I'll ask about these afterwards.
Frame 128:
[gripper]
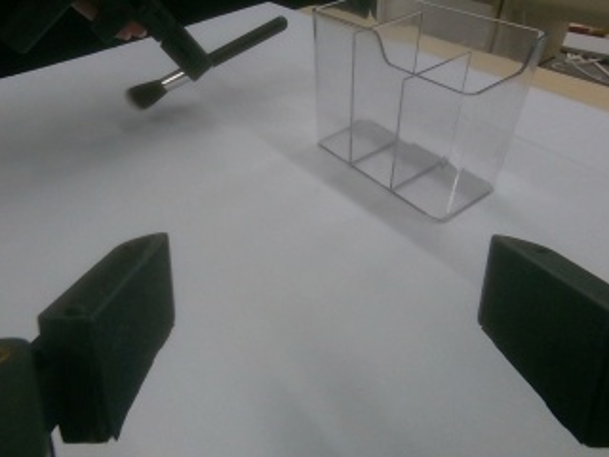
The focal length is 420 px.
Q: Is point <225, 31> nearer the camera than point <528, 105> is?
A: No
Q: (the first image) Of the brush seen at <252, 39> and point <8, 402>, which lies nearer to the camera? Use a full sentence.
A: Between the brush seen at <252, 39> and point <8, 402>, the lens is nearest to point <8, 402>.
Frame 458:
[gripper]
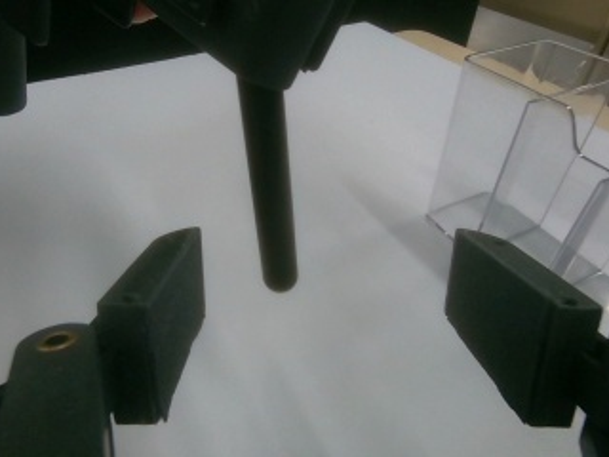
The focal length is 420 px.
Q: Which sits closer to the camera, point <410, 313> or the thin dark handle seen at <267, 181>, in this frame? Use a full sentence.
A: Between point <410, 313> and the thin dark handle seen at <267, 181>, the one closer to the camera is the thin dark handle seen at <267, 181>.
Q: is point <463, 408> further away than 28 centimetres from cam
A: No
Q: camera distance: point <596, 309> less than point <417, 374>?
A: Yes
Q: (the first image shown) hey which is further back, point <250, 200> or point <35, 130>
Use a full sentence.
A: Given point <250, 200> and point <35, 130>, the farther one from the lens is point <35, 130>.
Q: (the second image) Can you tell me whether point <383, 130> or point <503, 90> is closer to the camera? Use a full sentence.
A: Point <383, 130> and point <503, 90> differ in depth, and the closer of them is point <503, 90>.
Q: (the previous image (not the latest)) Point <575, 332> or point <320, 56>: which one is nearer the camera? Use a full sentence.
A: Of the two, point <575, 332> and point <320, 56>, the one nearest the camera is point <575, 332>.
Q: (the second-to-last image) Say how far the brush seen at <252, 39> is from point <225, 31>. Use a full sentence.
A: The brush seen at <252, 39> and point <225, 31> sit about 20.0 centimetres from each other.
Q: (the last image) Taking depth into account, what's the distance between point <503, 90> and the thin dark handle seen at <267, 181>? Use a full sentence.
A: The distance separating point <503, 90> and the thin dark handle seen at <267, 181> is roughly 13.5 centimetres.
